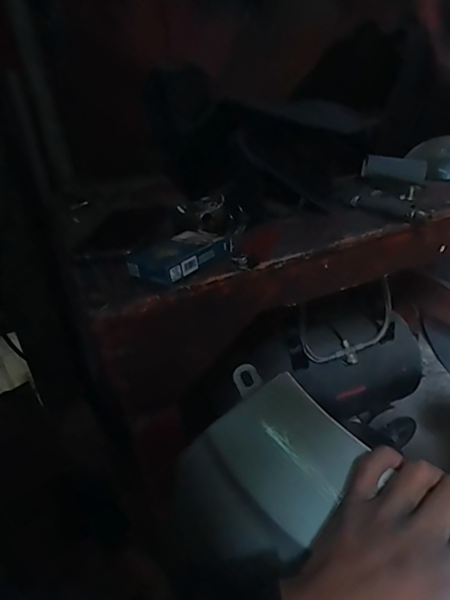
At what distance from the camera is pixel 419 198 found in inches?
21.11

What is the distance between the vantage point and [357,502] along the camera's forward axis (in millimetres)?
287

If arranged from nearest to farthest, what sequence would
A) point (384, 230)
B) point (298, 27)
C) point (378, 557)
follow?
1. point (378, 557)
2. point (384, 230)
3. point (298, 27)

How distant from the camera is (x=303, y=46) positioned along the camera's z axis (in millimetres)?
1050

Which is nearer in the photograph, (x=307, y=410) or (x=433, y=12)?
(x=307, y=410)

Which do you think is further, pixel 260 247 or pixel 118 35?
pixel 118 35

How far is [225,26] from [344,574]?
3.166ft

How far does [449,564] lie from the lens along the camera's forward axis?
249 millimetres

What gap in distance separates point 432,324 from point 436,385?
0.171 meters

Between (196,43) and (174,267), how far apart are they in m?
0.651

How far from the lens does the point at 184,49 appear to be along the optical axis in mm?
862

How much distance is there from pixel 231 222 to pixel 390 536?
35.0cm

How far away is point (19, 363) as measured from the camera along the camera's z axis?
972 millimetres

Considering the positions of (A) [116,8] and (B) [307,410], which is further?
(A) [116,8]

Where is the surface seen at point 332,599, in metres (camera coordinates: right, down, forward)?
(0.057, 0.159, 0.254)

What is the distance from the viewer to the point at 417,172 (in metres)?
0.561

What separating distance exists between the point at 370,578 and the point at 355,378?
2.334 feet

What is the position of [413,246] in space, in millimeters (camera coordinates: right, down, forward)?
(194, -55, 493)

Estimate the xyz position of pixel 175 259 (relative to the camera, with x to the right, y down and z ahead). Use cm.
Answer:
(-4.3, -3.5, 41.7)

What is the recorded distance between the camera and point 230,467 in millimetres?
355

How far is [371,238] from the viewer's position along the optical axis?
46.7cm

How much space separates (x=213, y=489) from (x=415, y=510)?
0.153 m

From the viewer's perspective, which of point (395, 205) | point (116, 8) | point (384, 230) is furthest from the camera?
point (116, 8)
